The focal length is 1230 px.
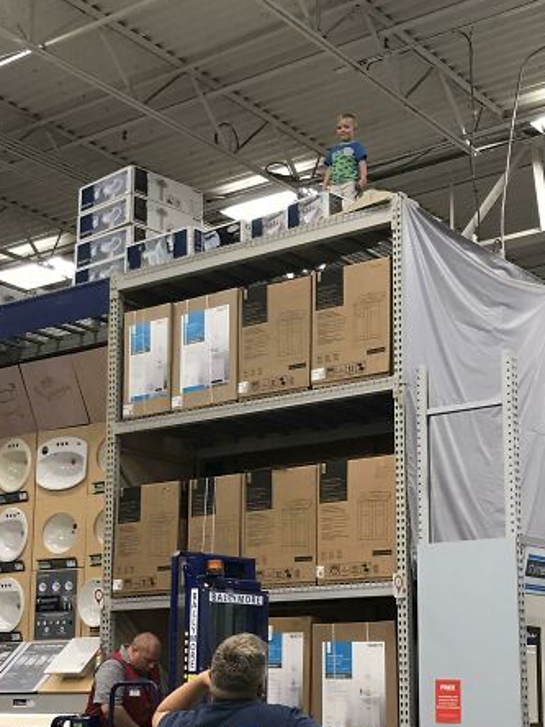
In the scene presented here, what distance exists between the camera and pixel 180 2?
9291 mm

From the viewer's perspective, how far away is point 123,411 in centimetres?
714

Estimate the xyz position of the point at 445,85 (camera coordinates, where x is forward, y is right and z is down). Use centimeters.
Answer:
(1005, 140, -222)

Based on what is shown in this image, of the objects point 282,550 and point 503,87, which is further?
point 503,87

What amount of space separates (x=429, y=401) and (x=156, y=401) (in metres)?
1.68

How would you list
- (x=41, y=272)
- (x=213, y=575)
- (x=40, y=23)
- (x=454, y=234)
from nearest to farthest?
(x=213, y=575) < (x=454, y=234) < (x=40, y=23) < (x=41, y=272)

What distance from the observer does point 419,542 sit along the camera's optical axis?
5.88 metres

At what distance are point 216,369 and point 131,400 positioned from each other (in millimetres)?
642

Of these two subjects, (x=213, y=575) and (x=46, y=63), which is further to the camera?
(x=46, y=63)

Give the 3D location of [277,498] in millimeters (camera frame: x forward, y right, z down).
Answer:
(6361, 26, 705)

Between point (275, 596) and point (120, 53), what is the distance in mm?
5414

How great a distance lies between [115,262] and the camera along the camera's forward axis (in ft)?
25.0

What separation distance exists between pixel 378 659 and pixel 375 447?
167cm

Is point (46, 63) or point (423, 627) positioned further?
point (46, 63)

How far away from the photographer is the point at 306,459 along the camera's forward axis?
7490mm

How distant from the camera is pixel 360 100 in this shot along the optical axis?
10616 mm

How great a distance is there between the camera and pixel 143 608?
6874mm

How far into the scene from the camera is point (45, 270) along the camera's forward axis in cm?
1380

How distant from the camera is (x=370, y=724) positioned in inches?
228

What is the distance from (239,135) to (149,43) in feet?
5.53

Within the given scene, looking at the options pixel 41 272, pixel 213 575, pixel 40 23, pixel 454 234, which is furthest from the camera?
pixel 41 272

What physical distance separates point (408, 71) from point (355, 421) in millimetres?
4144

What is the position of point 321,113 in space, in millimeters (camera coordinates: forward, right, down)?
(10938, 435, -2167)
